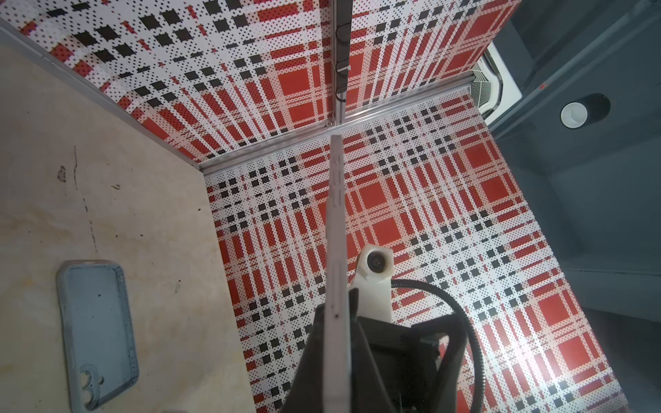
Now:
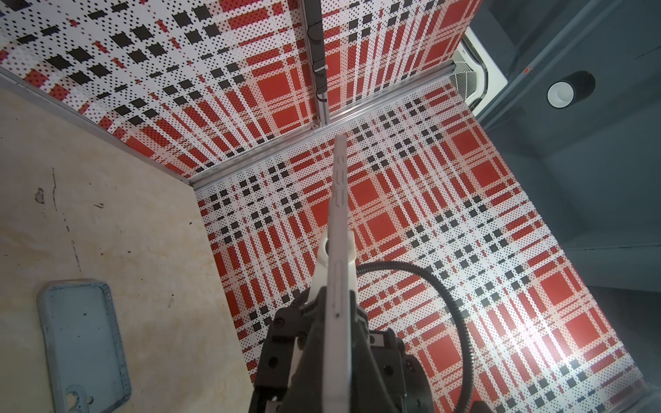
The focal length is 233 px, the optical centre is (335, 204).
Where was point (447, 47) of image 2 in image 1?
[469, 58]
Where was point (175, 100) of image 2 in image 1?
[195, 86]
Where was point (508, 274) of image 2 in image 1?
[507, 290]
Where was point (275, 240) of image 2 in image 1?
[280, 234]
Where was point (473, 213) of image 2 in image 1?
[478, 227]
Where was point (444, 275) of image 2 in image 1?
[444, 285]
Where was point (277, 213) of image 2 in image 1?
[284, 207]
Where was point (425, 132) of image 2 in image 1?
[438, 141]
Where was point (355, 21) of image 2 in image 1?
[383, 24]
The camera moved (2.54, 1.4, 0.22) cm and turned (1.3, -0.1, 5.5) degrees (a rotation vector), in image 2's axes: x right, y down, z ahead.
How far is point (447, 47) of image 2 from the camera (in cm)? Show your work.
Match in image 1: (469, 58)
Lens distortion: small, but non-square pixels can throw off triangulation
Depth by eye ≈ 74.1 cm
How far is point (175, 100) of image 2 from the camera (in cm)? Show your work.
Match in image 1: (195, 86)
Lens distortion: small, but non-square pixels can throw off triangulation
Depth by eye ≈ 50.3 cm
